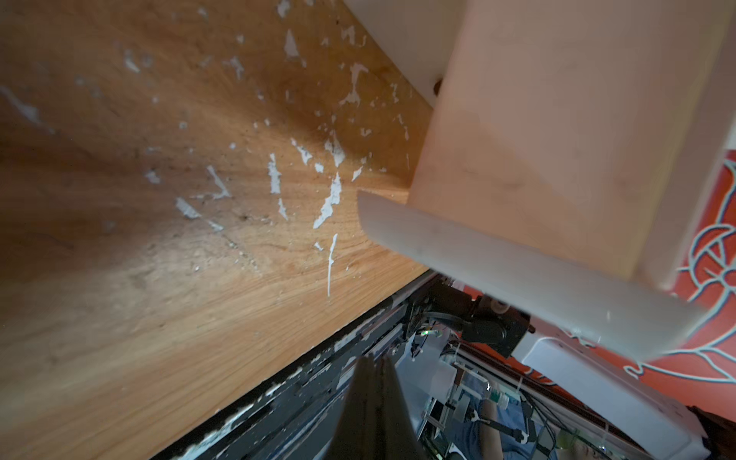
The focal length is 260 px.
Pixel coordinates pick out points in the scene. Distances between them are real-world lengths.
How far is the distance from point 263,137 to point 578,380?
0.470 m

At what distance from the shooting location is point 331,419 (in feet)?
0.887

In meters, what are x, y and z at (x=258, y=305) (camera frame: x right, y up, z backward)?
(-0.066, -0.045, -0.152)

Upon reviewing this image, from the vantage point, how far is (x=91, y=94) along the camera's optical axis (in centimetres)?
7.8

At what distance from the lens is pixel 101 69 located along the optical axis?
0.259 ft

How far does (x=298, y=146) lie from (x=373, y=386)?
0.118m

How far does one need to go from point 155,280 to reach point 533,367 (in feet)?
1.514

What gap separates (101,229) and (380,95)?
0.174 m

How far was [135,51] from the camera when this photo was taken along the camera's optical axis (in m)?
0.084

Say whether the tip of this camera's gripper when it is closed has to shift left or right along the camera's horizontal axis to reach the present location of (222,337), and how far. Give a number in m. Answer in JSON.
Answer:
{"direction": "left", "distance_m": 0.079}

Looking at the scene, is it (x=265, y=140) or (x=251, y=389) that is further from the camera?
(x=251, y=389)

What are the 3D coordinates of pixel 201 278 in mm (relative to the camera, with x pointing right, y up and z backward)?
(-79, -24, -121)

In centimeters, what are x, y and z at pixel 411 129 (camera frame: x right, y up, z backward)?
(4.0, 8.5, -25.1)

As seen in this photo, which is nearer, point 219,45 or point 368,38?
point 219,45

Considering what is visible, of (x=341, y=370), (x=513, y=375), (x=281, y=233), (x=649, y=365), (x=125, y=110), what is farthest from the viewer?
(x=513, y=375)

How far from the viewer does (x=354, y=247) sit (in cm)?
22.0

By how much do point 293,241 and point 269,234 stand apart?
1.9 centimetres

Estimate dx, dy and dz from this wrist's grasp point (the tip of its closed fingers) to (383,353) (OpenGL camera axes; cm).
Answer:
(1.7, -11.1, -24.6)

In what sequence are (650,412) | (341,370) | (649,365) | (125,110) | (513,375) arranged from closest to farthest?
(125,110) < (341,370) < (650,412) < (649,365) < (513,375)

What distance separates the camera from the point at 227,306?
13.5cm

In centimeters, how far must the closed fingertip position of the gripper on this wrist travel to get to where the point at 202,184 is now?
9.9

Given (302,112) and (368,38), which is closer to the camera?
(302,112)

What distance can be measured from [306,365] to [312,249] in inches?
3.96

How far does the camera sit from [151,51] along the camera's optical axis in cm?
8.7

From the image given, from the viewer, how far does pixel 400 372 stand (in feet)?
1.437

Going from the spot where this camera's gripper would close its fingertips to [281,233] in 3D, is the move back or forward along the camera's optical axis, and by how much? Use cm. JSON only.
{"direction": "forward", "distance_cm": 5.7}

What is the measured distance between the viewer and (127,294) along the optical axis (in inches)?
3.87
